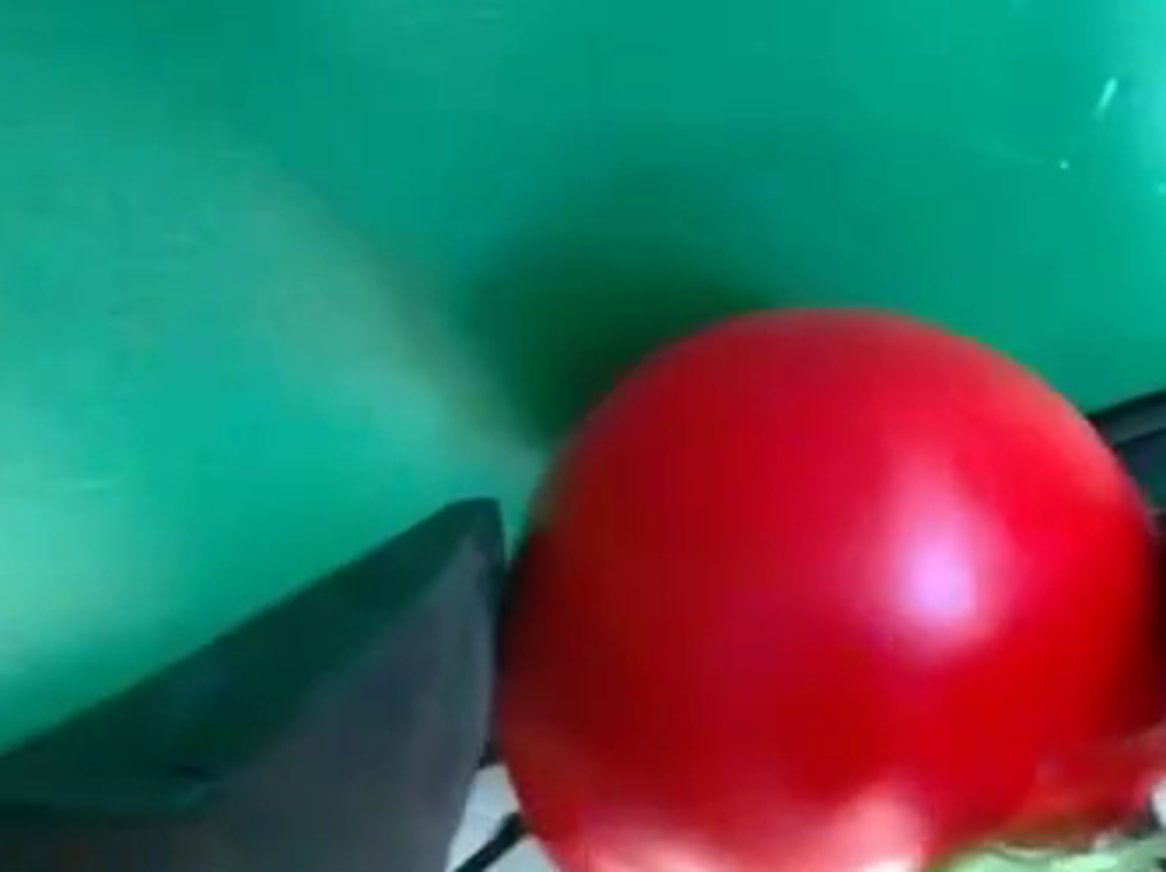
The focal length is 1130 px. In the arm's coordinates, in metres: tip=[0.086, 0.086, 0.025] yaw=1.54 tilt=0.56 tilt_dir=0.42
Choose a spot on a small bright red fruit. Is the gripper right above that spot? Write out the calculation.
Small bright red fruit: at (831, 614)
Spot straight below the gripper: (861, 539)
Offset right in the picture ~ -0.008 m
Offset up in the picture ~ 0.015 m (as if seen from straight overhead; perspective puts the point's pixel below the landing spot)
Picture right, in the arm's axes = (cos(yaw), sin(yaw)) = (cos(1.54), sin(1.54)) = (0.031, 1.000)
Picture up, in the arm's axes = (-sin(yaw), cos(yaw)) = (-1.000, 0.031)
Move = offset right * picture right + offset up * picture up = -0.008 * (0.031, 1.000) + 0.015 * (-1.000, 0.031) = (-0.015, -0.008) m
Goal = tip + move = (0.086, 0.086) + (-0.015, -0.008) = (0.071, 0.078) m
Length of the move = sqrt((-0.015)**2 + (-0.008)**2) = 0.017 m
Lined up (within 0.02 m)? 0.017 < 0.02, so yes
